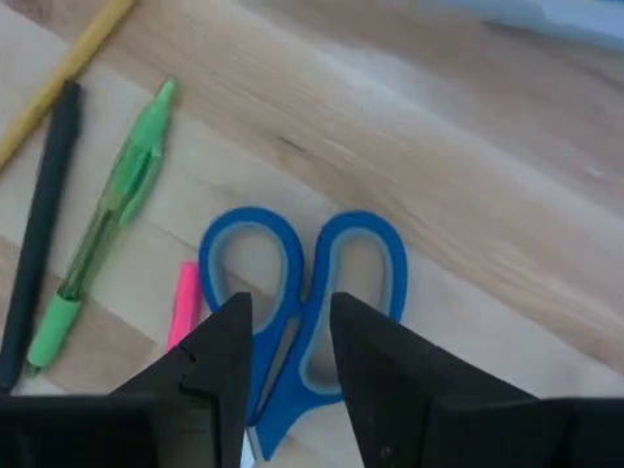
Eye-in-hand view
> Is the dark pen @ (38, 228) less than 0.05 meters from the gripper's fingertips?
No
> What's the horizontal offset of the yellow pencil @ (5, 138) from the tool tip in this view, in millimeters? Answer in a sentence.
The left/right displacement of the yellow pencil @ (5, 138) relative to the tool tip is 117 millimeters left.
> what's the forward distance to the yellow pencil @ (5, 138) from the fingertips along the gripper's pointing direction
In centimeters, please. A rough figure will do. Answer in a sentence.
Ignoring sideways offset, the yellow pencil @ (5, 138) is ahead of the fingertips along the gripper's pointing direction by 9 centimeters.
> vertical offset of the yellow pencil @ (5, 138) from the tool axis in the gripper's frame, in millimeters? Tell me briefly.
Move the gripper 32 millimeters up.
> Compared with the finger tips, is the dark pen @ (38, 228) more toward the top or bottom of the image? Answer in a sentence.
The dark pen @ (38, 228) is nearer the top of the image than the finger tips.
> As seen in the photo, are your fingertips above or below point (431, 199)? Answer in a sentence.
In the photo, the fingertips are below point (431, 199).
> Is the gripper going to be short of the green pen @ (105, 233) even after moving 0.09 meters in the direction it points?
No
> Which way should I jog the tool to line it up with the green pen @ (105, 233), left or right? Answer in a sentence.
With the gripper as reference, the green pen @ (105, 233) sits to the left.
